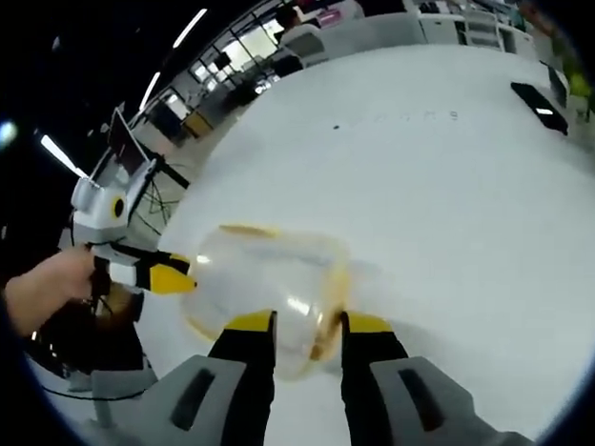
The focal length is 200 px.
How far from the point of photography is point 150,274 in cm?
15.9

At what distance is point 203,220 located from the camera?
40.9 centimetres

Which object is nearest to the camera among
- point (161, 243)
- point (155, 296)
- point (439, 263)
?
point (439, 263)

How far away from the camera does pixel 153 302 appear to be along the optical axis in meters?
0.373

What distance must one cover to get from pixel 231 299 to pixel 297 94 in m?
0.612

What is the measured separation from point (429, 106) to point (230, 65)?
5.310 metres

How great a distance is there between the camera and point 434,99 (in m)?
0.256

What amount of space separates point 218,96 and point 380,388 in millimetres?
5565

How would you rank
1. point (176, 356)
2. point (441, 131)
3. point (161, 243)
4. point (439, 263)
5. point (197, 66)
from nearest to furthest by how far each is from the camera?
point (439, 263) → point (441, 131) → point (176, 356) → point (161, 243) → point (197, 66)

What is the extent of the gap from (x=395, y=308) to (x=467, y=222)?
114 mm

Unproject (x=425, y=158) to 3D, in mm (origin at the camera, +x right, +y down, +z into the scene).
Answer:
(163, -83, 211)

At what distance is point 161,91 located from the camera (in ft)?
11.812

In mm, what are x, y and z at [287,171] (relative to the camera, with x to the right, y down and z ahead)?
(-17, -89, 339)

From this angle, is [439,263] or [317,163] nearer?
[439,263]

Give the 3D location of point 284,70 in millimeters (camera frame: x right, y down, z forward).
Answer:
(-312, -3320, 3496)

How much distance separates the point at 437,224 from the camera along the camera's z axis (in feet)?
0.552

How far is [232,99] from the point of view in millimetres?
4233

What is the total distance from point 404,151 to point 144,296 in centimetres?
67.5

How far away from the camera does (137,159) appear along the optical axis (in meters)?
0.505

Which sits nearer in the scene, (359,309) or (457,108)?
(359,309)

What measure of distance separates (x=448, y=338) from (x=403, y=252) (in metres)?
0.096

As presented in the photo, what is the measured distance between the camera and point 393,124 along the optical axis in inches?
10.71
